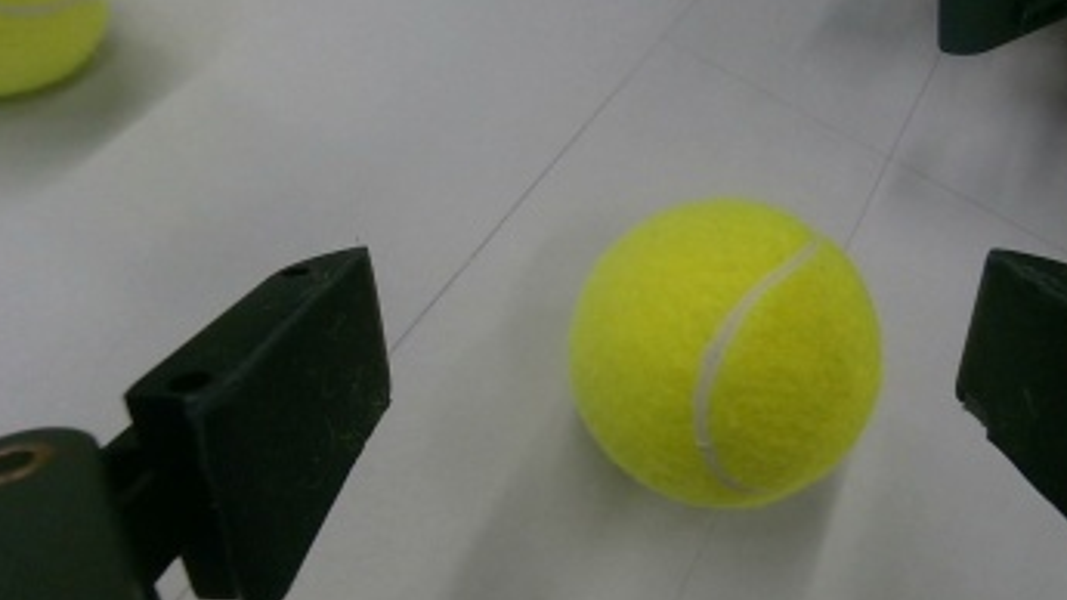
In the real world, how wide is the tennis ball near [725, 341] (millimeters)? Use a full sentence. From the image, the width of the tennis ball near [725, 341] is estimated at 62mm.
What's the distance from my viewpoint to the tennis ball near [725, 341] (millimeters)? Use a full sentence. The tennis ball near [725, 341] sits 119mm from the camera.
